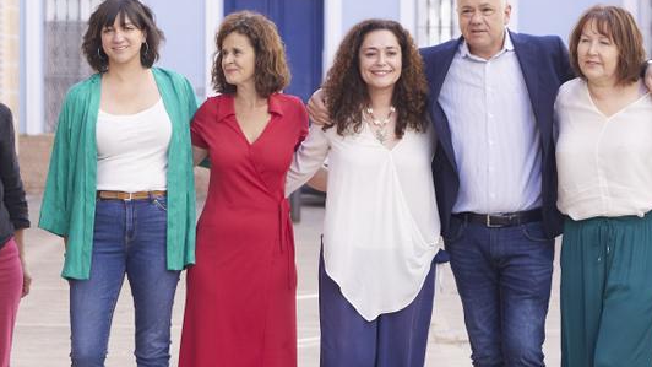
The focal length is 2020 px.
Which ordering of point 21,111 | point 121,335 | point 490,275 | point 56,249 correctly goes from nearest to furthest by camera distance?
point 490,275, point 121,335, point 56,249, point 21,111

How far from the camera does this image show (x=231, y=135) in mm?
7445

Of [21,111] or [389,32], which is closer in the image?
[389,32]

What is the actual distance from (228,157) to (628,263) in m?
1.49

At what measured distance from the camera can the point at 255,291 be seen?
7.45 m

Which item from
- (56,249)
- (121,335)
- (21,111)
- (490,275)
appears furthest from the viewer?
(21,111)

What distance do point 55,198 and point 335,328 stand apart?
1.14m

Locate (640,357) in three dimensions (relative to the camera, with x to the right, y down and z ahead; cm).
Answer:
(113, 62, 729)

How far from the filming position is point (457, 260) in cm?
743

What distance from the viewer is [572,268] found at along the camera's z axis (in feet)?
24.2

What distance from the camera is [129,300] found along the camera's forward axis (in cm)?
1500

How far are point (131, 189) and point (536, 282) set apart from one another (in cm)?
151

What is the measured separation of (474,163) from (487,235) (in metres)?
0.26

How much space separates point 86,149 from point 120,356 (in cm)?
469

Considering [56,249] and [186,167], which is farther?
[56,249]

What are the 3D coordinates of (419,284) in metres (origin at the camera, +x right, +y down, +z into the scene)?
(0.35, 0.37, 7.47)

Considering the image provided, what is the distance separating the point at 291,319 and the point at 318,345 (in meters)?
4.98

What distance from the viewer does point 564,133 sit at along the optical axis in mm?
7286

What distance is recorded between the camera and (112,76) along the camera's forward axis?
7493 millimetres

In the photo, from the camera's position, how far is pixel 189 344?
7522mm

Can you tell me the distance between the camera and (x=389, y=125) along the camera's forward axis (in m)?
7.45

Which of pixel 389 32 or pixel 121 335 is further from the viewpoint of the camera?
pixel 121 335

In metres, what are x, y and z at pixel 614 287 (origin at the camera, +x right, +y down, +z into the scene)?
(1.03, 0.37, 7.27)
